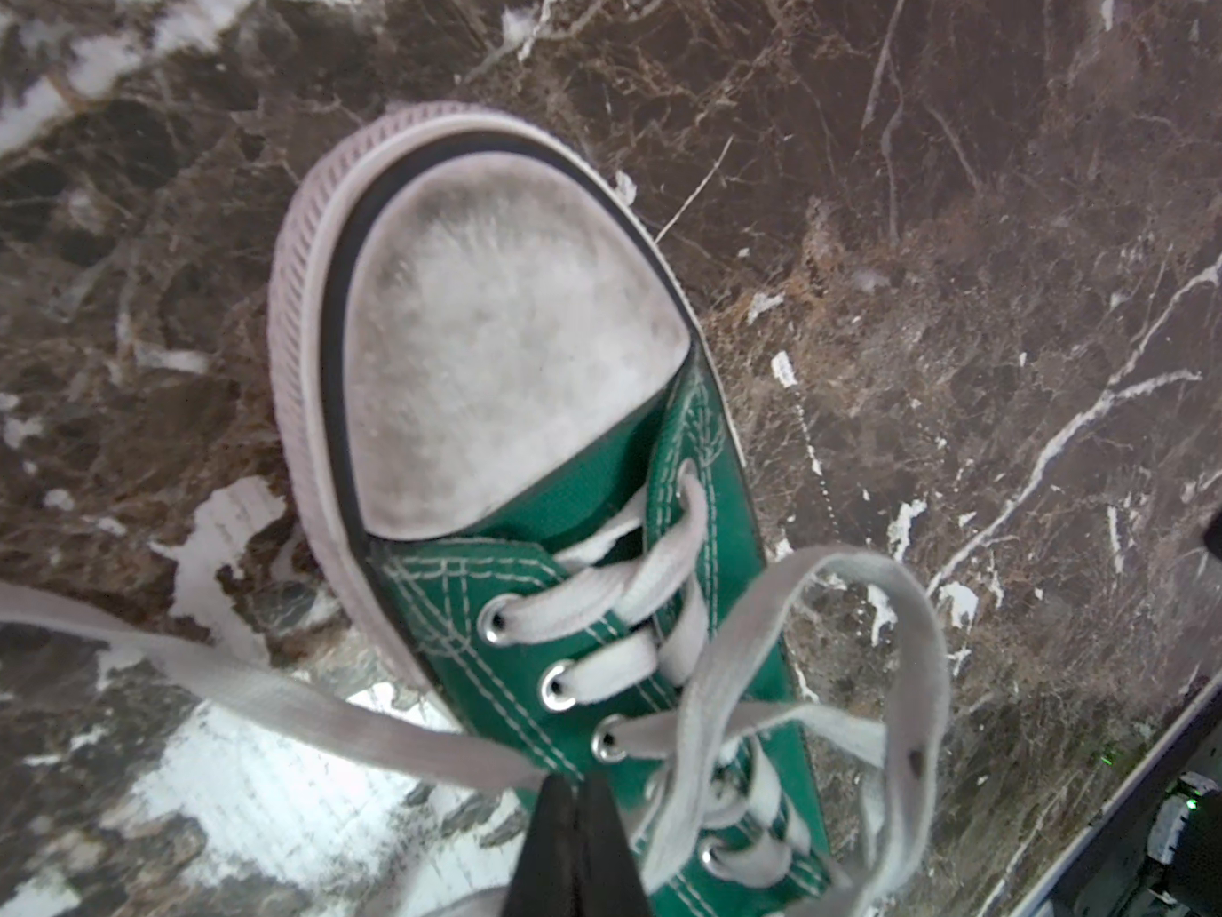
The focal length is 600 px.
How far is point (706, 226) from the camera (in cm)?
15.6
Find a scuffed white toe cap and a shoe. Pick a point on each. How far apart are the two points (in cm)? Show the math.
Scuffed white toe cap: pixel (518, 330), depth ≈ 9.5 cm
Shoe: pixel (518, 482), depth ≈ 9.9 cm
Offset in the image plane ≈ 2.3 cm
Depth offset = 9.9 − 9.5 = 0.4 cm
Total distance = √(offset in the image plane² + depth offset²) = √(2.3² + 0.4²) = 2.3 cm
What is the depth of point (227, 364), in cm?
11.4
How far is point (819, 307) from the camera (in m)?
0.18
